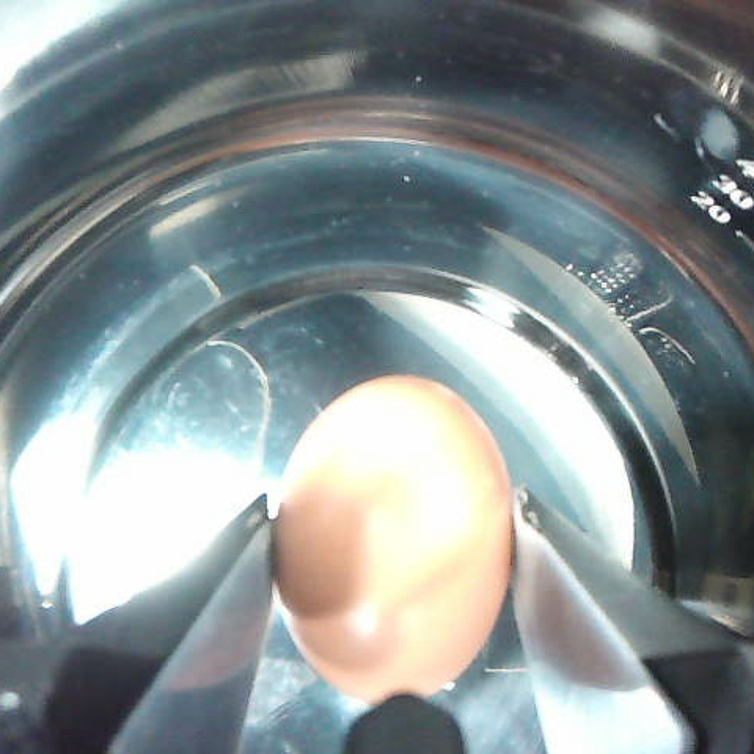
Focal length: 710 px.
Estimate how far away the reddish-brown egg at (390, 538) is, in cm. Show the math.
Physical span ≈ 3.9 cm
Endpoints: (275, 542), (512, 535)
Span in the image = sqrt((512 - 275)^2 + (542 - 535)^2) = 237 px
Distance = focal length * physical span / span in the image = 710 * 3.9 / 237 = 11.7 cm
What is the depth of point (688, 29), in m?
0.10
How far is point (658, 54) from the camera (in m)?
0.11
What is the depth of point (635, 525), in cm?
18.0
